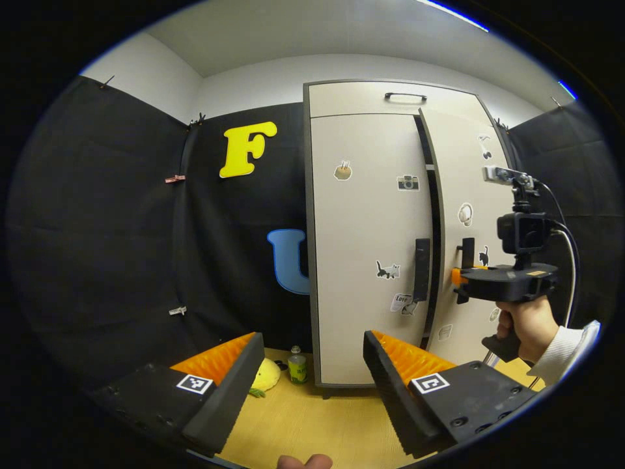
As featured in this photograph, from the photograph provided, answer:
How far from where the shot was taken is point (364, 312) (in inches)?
17.42

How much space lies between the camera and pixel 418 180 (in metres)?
0.406

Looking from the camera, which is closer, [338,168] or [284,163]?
[338,168]

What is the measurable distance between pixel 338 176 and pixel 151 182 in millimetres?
761

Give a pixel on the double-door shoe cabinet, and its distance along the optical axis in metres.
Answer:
(374, 248), 0.432 metres

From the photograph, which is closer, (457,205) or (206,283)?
(457,205)

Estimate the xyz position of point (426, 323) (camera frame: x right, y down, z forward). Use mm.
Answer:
(279, 246, 418)

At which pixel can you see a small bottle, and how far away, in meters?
(298, 366), 0.634 meters

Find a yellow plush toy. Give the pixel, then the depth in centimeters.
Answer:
[265,376], 63.3 centimeters

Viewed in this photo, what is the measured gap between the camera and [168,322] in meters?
0.672

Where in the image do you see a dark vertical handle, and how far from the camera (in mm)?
(421, 270), 378 mm

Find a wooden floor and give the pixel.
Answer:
(313,417)

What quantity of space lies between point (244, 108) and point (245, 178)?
0.467 metres

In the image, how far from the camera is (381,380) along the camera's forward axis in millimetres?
86

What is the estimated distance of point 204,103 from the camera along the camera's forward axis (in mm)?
877

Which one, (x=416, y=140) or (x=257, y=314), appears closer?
(x=416, y=140)

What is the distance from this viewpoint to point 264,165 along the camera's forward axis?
871 millimetres

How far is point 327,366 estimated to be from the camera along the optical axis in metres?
0.473

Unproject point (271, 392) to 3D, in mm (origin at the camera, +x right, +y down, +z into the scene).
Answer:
(-168, 701, 589)

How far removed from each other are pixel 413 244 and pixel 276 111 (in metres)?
0.921

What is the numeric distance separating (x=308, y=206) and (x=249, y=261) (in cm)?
57.0

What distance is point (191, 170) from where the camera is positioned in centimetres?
85.8
